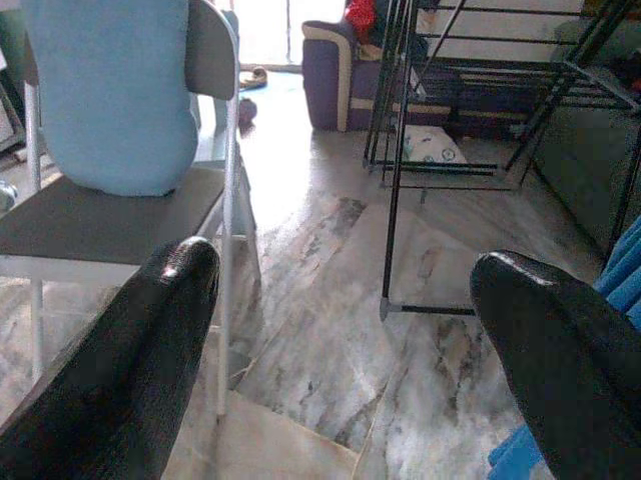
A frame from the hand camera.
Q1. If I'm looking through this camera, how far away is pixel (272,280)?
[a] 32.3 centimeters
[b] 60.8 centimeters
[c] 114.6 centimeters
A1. c

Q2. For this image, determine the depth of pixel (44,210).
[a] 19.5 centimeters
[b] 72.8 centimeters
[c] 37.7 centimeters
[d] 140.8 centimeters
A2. b

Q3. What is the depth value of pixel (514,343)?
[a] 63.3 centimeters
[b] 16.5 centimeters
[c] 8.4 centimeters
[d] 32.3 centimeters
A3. c

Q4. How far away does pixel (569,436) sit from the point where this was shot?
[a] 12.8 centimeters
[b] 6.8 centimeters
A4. b

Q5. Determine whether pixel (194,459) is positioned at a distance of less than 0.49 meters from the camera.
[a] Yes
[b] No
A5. b

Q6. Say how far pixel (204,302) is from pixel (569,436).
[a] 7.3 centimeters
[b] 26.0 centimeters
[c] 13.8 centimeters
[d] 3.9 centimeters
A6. a

